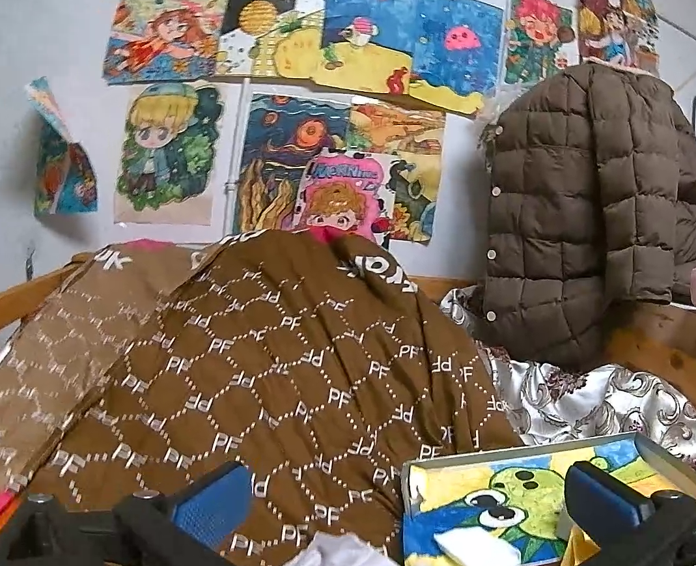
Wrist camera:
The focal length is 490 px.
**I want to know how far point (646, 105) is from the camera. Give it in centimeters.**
roughly 81.5 centimeters

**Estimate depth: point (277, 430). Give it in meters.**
roughly 0.614 meters

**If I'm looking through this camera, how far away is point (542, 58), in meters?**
roughly 1.292 meters

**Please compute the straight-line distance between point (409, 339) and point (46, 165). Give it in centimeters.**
roughly 107.1 centimeters

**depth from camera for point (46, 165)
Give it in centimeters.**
roughly 111.7 centimeters

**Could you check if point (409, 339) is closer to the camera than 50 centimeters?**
nope

